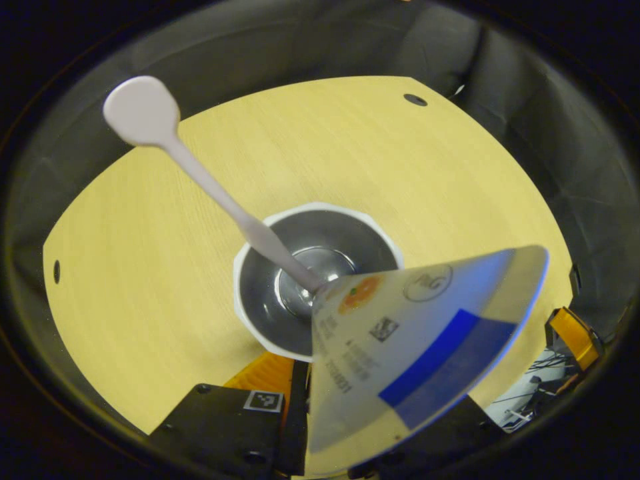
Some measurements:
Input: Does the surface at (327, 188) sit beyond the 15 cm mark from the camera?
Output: Yes
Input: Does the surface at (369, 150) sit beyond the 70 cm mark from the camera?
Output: No
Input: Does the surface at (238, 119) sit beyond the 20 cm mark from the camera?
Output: Yes
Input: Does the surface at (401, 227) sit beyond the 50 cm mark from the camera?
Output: No
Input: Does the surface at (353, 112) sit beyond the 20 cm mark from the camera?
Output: Yes
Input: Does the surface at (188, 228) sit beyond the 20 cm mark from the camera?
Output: Yes
